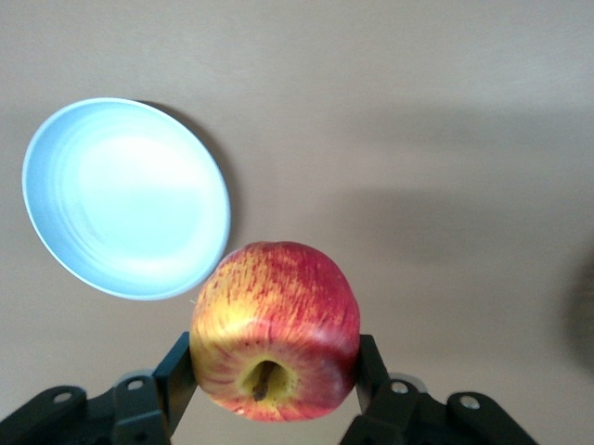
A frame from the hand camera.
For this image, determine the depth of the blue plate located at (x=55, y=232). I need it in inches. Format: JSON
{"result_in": 14.3}
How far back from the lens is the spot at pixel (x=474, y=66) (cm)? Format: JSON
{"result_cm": 30.5}
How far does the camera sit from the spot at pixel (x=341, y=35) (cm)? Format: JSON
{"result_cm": 30.4}
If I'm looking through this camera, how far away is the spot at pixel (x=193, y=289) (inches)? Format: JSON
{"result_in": 15.5}
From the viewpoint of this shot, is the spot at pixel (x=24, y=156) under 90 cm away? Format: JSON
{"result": true}
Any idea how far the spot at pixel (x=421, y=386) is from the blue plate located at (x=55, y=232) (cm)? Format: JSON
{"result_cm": 42.1}
